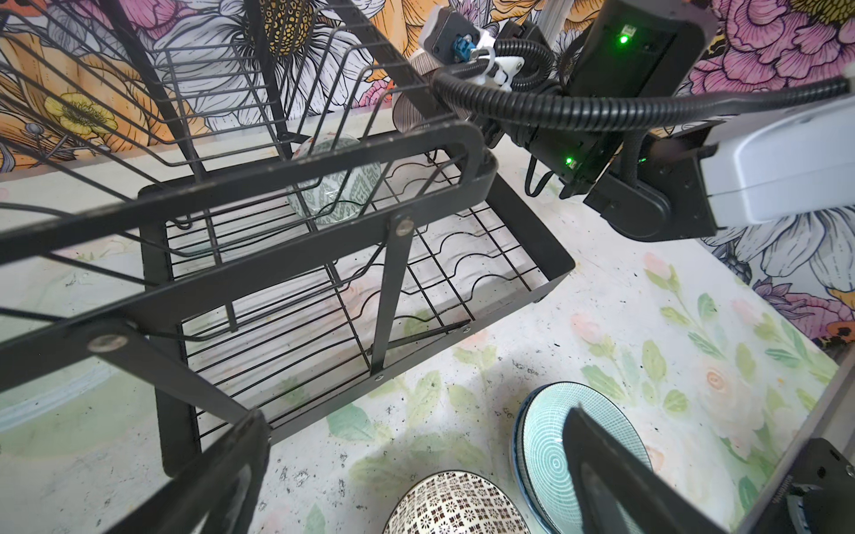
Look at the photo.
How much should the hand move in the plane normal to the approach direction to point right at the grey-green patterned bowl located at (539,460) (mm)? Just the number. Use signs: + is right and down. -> [115, 194]
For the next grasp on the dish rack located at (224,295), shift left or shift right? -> left
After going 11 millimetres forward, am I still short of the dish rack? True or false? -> true
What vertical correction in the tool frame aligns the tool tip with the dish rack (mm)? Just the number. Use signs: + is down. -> -32
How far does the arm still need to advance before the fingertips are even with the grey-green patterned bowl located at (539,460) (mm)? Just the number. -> 106
